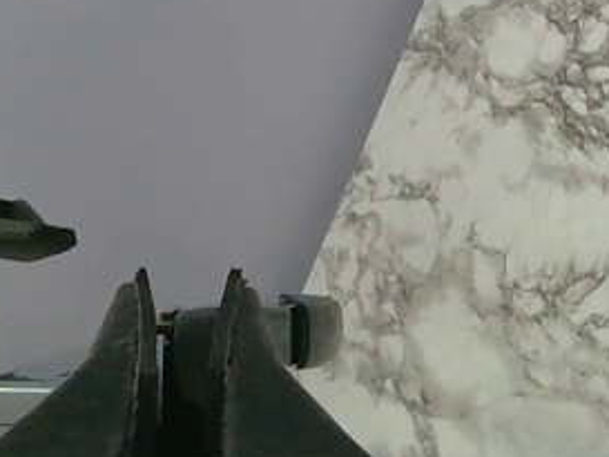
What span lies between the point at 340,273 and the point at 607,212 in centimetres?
33.5

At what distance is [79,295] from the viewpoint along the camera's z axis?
2.712 feet

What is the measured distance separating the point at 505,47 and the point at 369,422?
0.965 feet

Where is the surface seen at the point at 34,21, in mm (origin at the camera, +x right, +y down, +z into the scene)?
(-244, -187, 765)

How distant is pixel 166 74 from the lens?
0.807 meters

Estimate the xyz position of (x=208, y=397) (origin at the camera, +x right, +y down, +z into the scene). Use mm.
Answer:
(-11, 18, 96)

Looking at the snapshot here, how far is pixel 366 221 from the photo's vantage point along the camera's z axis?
0.776 m

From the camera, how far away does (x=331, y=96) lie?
2.802ft

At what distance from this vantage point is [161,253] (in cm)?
84.0

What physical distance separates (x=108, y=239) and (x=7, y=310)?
116 millimetres

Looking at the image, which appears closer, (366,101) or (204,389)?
(204,389)

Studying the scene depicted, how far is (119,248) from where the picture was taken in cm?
82.8

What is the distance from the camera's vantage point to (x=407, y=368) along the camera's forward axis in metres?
0.632

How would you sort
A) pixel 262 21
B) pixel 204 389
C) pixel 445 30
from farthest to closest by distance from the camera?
pixel 262 21
pixel 445 30
pixel 204 389

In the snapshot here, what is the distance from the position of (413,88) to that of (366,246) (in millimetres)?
148

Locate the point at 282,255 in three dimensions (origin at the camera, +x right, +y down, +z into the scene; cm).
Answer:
(-2.4, 2.6, 87.2)

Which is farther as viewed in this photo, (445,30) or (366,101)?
(366,101)

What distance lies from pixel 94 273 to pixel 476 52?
15.81 inches

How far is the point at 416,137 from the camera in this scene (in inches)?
29.30

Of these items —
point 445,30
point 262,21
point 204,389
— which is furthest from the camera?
point 262,21

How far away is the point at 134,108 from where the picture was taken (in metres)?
0.805

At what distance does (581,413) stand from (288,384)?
1.292 ft
